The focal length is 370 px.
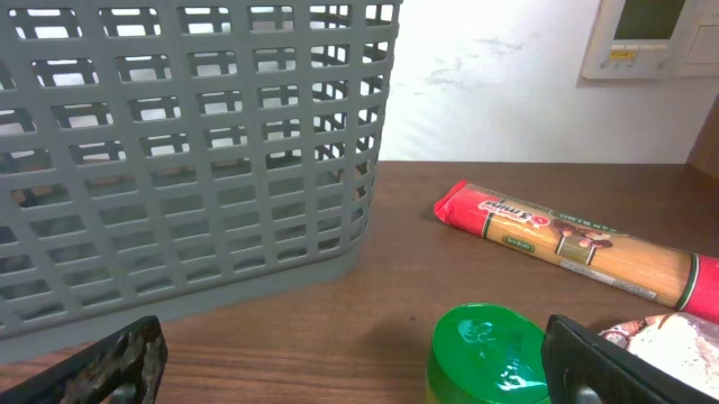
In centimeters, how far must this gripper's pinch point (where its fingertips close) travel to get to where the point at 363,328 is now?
22.9

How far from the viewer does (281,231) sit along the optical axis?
0.301 m

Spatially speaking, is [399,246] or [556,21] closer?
[399,246]

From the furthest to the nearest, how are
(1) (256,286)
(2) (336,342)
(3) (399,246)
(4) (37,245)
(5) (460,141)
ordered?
(5) (460,141) > (3) (399,246) > (1) (256,286) > (2) (336,342) > (4) (37,245)

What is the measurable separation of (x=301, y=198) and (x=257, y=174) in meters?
0.042

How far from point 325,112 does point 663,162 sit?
0.660 m

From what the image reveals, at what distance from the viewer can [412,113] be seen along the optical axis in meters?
0.588

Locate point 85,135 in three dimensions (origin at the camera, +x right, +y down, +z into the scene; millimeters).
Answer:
(-152, -37, 203)

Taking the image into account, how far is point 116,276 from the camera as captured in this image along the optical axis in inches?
10.26

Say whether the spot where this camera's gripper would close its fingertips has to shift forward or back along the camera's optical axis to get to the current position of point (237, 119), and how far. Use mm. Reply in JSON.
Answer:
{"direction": "forward", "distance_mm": 135}

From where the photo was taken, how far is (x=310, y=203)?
29.3cm

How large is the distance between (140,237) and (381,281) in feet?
0.702

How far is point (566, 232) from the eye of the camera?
37.6 centimetres

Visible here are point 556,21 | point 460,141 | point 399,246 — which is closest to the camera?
point 399,246

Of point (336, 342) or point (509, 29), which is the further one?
point (509, 29)

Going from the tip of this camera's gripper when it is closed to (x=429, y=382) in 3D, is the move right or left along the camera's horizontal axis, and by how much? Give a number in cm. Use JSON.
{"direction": "right", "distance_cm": 4.0}

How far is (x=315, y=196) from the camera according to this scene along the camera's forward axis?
0.949ft

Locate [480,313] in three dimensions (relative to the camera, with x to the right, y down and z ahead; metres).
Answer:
(0.073, 0.066, 0.213)

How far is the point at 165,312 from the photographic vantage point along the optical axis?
304mm

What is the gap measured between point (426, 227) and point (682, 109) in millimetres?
482

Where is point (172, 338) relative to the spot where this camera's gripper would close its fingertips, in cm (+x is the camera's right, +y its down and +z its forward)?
(-4.3, -0.3, -1.0)

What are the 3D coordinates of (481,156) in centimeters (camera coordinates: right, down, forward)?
(21.4, -7.6, 62.2)

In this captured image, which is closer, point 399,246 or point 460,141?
point 399,246

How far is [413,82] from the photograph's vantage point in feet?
1.843

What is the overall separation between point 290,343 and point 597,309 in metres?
0.276

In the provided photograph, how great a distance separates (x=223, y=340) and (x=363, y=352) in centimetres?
11.6

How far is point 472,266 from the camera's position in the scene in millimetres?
382
